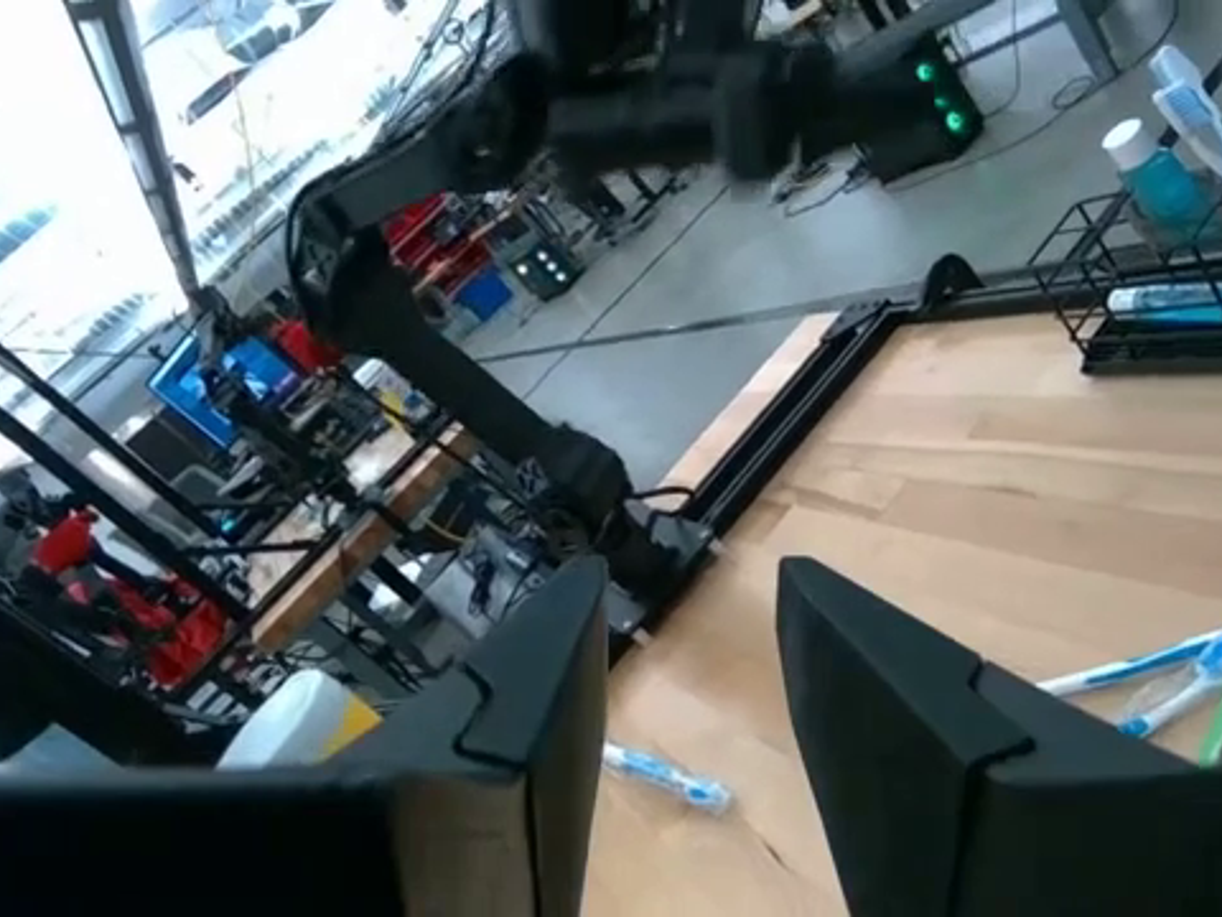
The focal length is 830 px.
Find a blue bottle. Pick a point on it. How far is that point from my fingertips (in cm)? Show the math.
Where the fingertips would meet: pixel (704, 593), depth ≈ 10.9 cm
Blue bottle: pixel (1174, 202), depth ≈ 49.5 cm
Forward = object depth − fingertip depth = 49.5 − 10.9 = 38.6 cm
Right of the fingertips ≈ 32.3 cm
Down from the fingertips ≈ -17.0 cm
Total distance = √(forward² + right² + down²) = √(38.6² + 32.3² + (-17.0)²) = 53.1 cm
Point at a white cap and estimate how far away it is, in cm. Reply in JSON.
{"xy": [1129, 143], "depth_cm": 48.8}
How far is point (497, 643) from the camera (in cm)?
7.8
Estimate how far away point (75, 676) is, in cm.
58.6
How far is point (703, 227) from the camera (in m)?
5.409
